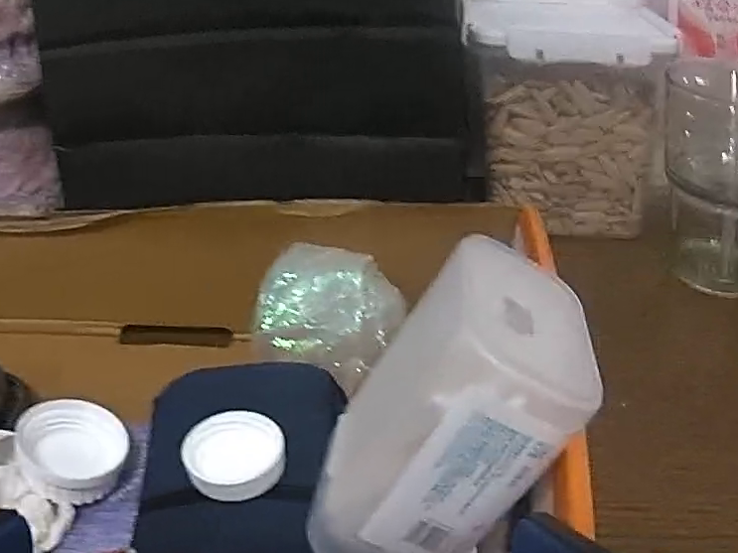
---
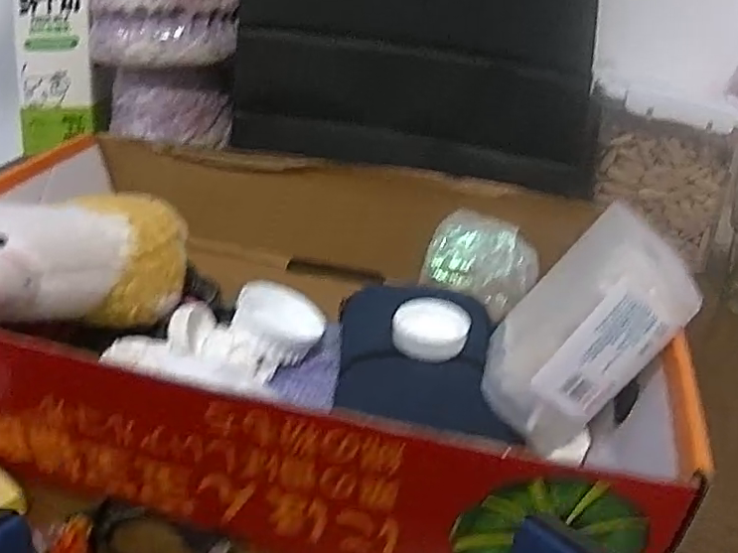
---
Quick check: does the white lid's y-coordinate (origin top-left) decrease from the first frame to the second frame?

yes

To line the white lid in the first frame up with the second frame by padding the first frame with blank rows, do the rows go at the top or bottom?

bottom

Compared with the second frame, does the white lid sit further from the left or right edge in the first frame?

right

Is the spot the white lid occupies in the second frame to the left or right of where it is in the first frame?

right

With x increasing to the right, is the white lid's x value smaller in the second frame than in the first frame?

no

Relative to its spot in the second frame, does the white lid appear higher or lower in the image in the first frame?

lower

